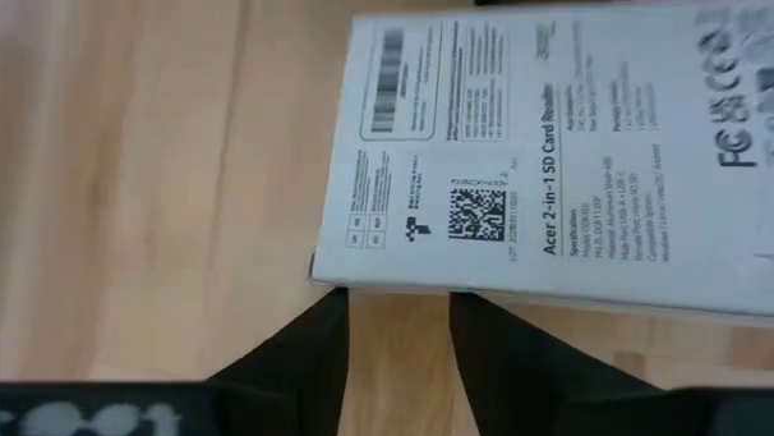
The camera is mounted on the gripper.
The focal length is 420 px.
Which direction, left or right, aligns the end effector with the white box @ <557, 152>? Return JSON. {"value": "right"}
depth from camera for the white box @ <557, 152>
Report lengths in inches. Return JSON. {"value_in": 4.0}
